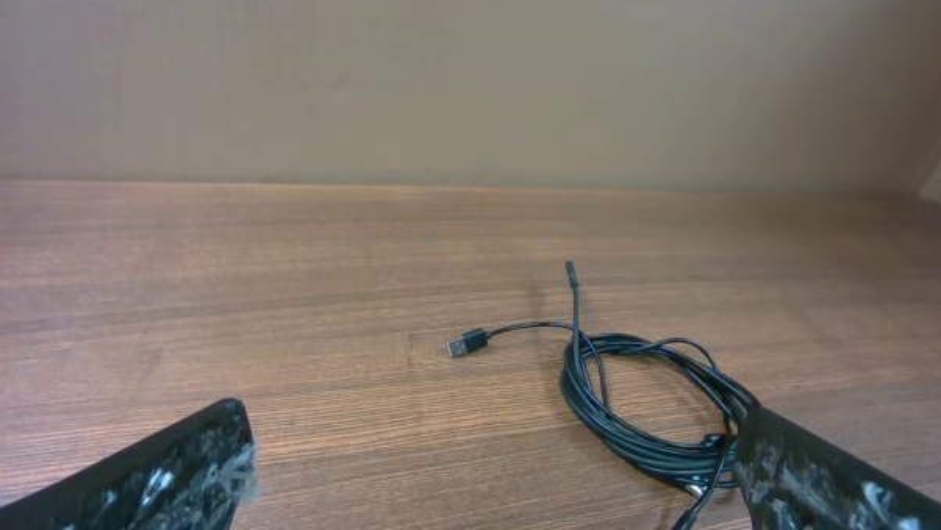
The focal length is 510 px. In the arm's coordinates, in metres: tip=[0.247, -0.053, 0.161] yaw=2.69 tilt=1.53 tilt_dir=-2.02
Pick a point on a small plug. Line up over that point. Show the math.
Small plug: at (471, 341)
Spot straight below the gripper: below the picture
Offset right in the picture ≈ -0.003 m
Offset up in the picture ≈ 0.224 m
Picture right, in the arm's axes = (cos(yaw), sin(yaw)) = (cos(2.69), sin(2.69)) = (-0.900, 0.436)
Picture up, in the arm's axes = (-sin(yaw), cos(yaw)) = (-0.436, -0.900)
Move = offset right · picture right + offset up · picture up = -0.003 · (-0.900, 0.436) + 0.224 · (-0.436, -0.900) = (-0.095, -0.203) m
Target = tip + move = (0.247, -0.053) + (-0.095, -0.203) = (0.152, -0.256) m
Length of the move = √((-0.095)² + (-0.203)²) = 0.224 m
Lined up before moving (within 0.02 m)? 0.224 ≥ 0.02, so no
